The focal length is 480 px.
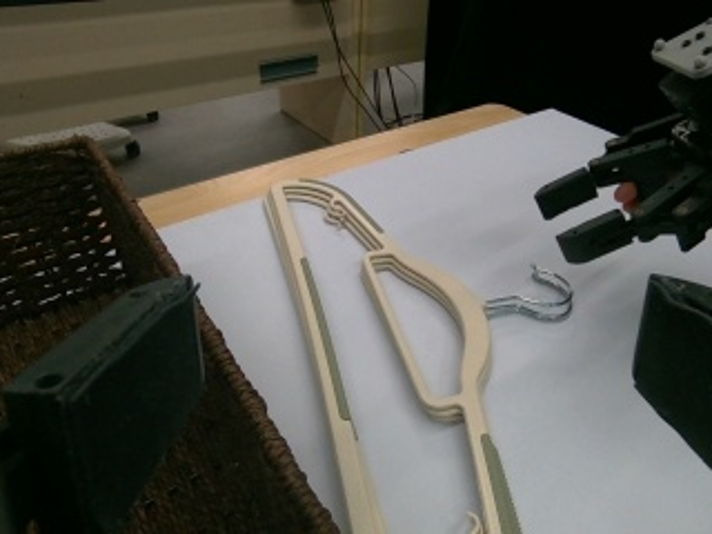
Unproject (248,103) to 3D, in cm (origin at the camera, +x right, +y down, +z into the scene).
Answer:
(-51.5, -78.3, 231.9)

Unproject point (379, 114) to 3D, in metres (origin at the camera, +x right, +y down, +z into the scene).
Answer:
(0.094, -0.609, 1.925)

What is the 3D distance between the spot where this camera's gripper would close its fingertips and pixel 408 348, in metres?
0.22

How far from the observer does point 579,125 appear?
0.66 metres

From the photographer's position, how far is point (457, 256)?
1.379 ft

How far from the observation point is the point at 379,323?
0.35 meters

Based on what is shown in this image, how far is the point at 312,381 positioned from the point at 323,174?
315 millimetres

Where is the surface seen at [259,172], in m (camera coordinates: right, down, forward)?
(-0.113, -0.111, 0.570)

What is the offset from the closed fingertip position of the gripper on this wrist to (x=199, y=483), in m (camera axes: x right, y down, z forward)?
(-0.094, 0.105, 0.138)

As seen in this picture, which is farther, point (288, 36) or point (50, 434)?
point (288, 36)

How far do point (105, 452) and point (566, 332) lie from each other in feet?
1.13

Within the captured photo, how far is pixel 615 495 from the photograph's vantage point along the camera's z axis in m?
0.26

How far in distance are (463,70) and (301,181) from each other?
1198 millimetres

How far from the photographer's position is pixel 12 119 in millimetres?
1220

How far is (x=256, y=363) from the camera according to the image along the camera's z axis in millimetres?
322

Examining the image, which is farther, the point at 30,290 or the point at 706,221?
the point at 30,290

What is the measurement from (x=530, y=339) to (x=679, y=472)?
11.7 cm

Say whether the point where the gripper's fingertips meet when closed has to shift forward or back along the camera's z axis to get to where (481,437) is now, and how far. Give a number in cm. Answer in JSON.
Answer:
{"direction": "forward", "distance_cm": 16.2}

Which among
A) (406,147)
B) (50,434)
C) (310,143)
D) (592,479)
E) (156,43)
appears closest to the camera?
(50,434)

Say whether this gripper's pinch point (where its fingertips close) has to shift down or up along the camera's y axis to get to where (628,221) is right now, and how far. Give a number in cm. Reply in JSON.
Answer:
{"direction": "up", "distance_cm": 3.5}

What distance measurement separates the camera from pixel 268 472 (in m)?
0.15

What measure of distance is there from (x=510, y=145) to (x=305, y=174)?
0.26 metres

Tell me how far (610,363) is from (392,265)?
6.96 inches

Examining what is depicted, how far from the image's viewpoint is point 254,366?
32.1 centimetres

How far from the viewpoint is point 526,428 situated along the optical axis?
289 mm

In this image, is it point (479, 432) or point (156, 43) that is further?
point (156, 43)

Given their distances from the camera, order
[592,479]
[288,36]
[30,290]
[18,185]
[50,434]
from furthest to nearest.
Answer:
1. [288,36]
2. [30,290]
3. [18,185]
4. [592,479]
5. [50,434]
